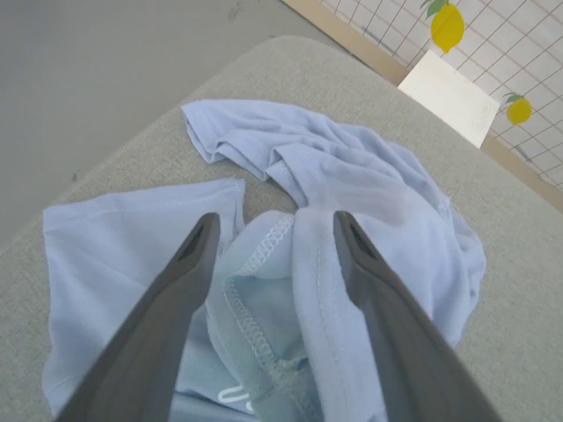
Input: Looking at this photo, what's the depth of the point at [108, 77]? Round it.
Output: 65 cm.
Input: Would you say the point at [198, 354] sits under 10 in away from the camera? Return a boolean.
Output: True
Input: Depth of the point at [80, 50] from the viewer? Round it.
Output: 66 cm.
